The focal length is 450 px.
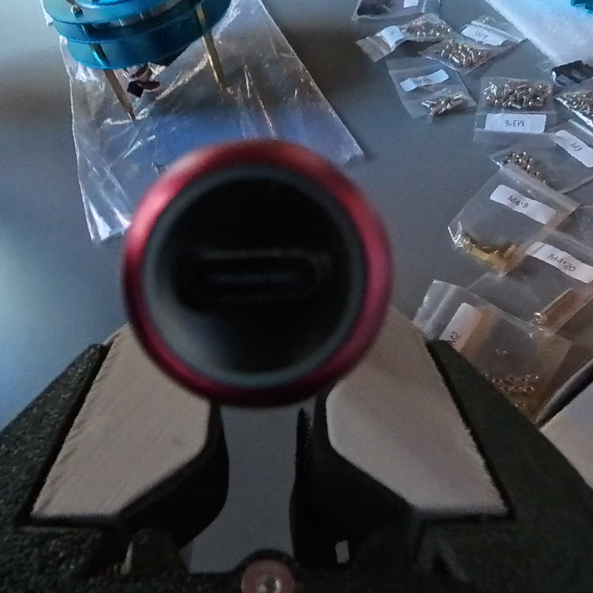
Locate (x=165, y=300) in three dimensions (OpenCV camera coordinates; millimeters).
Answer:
(-17, 1, 57)

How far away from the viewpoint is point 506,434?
7.6 centimetres

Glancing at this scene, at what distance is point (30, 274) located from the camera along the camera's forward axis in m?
0.264

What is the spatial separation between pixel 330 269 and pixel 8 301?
262 millimetres

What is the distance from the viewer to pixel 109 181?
29.6 centimetres

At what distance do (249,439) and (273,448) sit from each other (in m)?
0.011

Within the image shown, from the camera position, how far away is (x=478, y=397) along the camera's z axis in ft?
0.272

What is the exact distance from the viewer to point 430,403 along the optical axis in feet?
0.266

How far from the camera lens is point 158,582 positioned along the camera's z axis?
0.051 meters

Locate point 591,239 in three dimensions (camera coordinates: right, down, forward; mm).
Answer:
(135, -26, 216)

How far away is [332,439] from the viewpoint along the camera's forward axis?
0.074 meters

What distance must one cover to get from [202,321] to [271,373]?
0.011 m

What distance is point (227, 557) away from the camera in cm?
17.1

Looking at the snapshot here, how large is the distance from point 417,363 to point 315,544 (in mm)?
114

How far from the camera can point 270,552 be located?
0.167 m

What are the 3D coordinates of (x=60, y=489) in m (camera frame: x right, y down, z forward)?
(-0.035, 0.028, 0.064)
